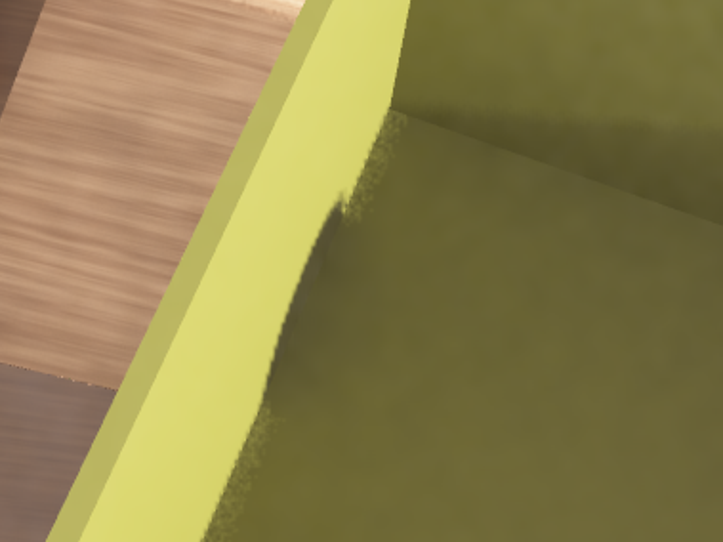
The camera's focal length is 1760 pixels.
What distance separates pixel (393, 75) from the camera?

approximately 55.5 centimetres

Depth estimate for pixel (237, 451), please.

approximately 50.4 centimetres

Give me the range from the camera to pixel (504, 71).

approximately 54.0 centimetres

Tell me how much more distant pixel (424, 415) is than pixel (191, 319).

approximately 17.0 centimetres

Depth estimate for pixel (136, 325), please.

approximately 53.2 centimetres

